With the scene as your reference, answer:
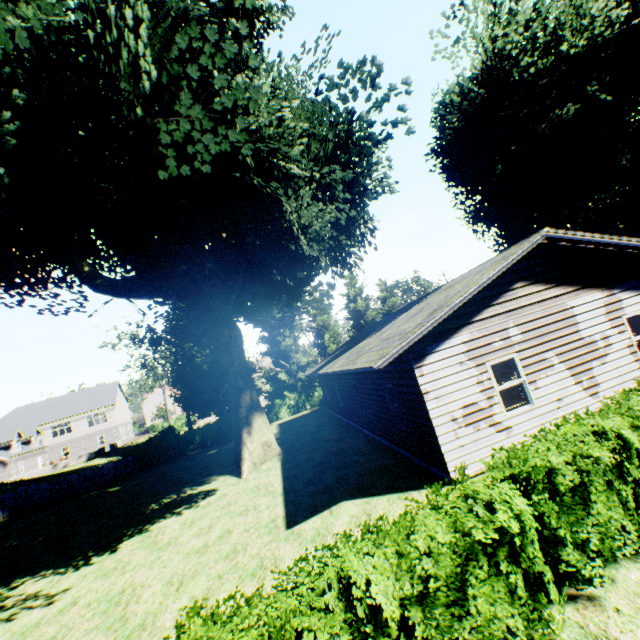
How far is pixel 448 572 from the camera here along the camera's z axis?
3.40 metres

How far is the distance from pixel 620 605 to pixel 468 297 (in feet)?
21.0

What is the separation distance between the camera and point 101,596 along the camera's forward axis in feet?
27.0

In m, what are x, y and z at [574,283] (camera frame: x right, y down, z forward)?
(7.97, -1.14, 10.02)

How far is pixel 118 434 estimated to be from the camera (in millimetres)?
54062

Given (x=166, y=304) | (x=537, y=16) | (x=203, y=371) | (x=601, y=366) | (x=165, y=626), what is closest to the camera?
(x=165, y=626)

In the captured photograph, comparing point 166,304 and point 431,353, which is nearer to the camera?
point 431,353

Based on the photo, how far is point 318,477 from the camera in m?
12.0

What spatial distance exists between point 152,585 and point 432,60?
27.1m

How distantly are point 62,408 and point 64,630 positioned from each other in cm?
6064

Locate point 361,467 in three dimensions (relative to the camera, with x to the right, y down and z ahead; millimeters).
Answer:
(1517, 5391, 11695)

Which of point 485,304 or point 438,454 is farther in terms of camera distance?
point 485,304

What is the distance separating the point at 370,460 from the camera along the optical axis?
12133 millimetres

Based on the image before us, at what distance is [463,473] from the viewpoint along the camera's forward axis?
5.00 m

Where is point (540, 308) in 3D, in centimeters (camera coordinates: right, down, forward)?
(668, -35, 969)

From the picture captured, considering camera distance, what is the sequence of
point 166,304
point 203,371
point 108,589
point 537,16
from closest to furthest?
1. point 108,589
2. point 537,16
3. point 166,304
4. point 203,371

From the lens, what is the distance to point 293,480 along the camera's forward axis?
12570 mm

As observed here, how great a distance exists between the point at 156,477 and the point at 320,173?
21.8 m

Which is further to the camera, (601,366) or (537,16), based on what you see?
(537,16)

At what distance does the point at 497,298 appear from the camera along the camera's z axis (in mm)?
9539

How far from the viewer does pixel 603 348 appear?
974cm

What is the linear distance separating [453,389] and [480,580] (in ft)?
18.3

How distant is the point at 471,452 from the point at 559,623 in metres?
4.66
